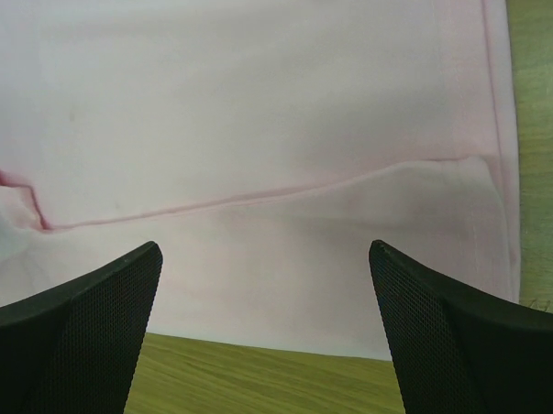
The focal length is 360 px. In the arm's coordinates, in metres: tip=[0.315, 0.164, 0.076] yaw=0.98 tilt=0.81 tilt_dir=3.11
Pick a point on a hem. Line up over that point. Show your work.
Hem: pixel (284, 197)
Spot straight below the gripper: (321, 216)
Gap right in the image ≈ -0.023 m
Gap up in the image ≈ 0.009 m
Image right, in the arm's axes = (cos(yaw), sin(yaw)) = (cos(0.98), sin(0.98)) = (0.557, 0.830)
Image up, in the arm's axes = (-sin(yaw), cos(yaw)) = (-0.830, 0.557)
Move = gap right × image right + gap up × image up = -0.023 × (0.557, 0.830) + 0.009 × (-0.830, 0.557) = (-0.020, -0.014) m
Goal = tip + move = (0.315, 0.164) + (-0.020, -0.014) = (0.295, 0.150) m
Length of the move = √((-0.020)² + (-0.014)²) = 0.024 m
Lined up to begin with (within 0.02 m)? 0.024 ≥ 0.02, so no
